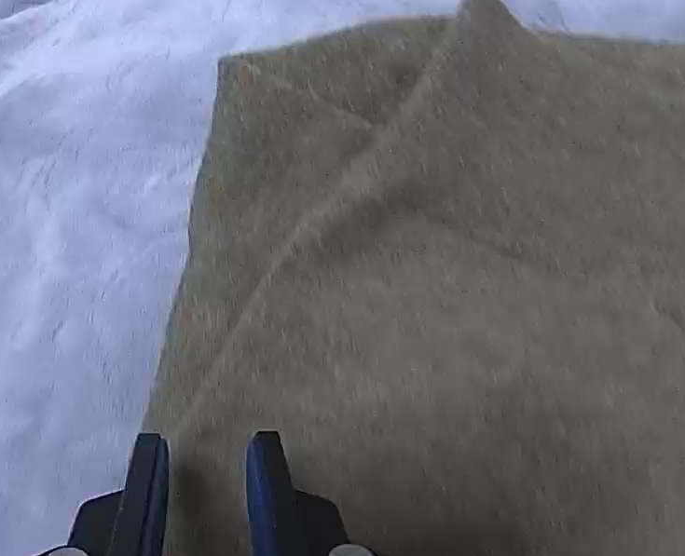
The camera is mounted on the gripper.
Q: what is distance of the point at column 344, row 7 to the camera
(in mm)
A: 210
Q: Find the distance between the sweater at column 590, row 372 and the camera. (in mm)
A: 144
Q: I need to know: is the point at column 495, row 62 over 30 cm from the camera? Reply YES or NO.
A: NO
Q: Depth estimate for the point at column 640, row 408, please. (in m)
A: 0.14
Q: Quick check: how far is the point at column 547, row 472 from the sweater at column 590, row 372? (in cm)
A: 3
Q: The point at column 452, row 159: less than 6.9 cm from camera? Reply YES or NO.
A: NO
